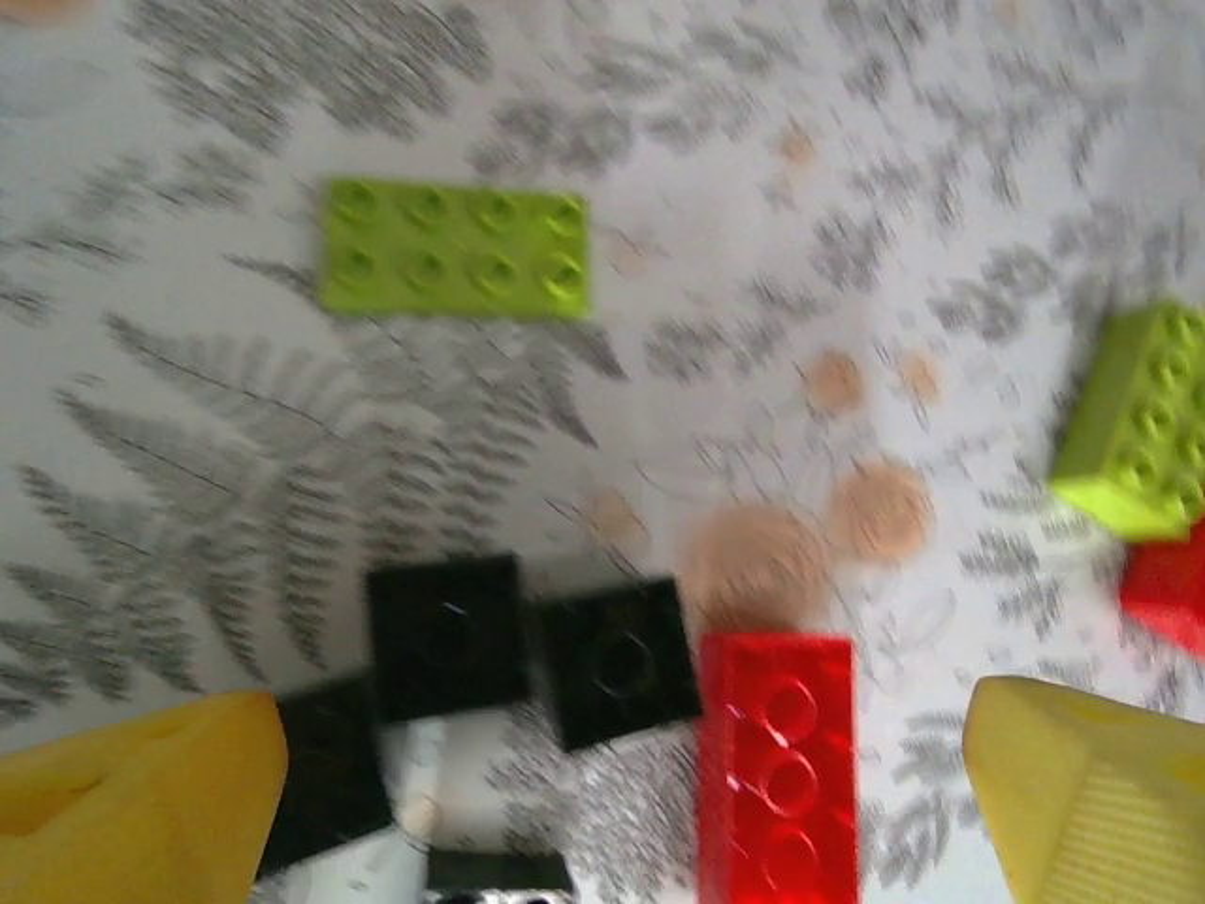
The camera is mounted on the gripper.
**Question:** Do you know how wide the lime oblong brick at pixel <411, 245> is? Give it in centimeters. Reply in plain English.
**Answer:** The true width of the lime oblong brick at pixel <411, 245> is 3.2 cm.

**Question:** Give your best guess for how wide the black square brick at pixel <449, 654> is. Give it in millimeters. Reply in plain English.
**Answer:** From the image, the width of the black square brick at pixel <449, 654> is estimated at 29 mm.

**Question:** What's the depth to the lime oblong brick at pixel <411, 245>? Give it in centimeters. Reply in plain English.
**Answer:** The estimated depth of the lime oblong brick at pixel <411, 245> from the camera is 17.1 cm.

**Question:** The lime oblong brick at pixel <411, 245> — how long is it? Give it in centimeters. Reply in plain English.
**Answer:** The actual length of the lime oblong brick at pixel <411, 245> is close to 6.1 cm.

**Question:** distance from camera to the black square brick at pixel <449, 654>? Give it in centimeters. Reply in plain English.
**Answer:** The distance from the camera to the black square brick at pixel <449, 654> is 14.9 cm.

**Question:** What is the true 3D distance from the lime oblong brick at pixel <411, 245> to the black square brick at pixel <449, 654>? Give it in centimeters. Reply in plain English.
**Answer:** The actual distance between the lime oblong brick at pixel <411, 245> and the black square brick at pixel <449, 654> is close to 9.3 cm.

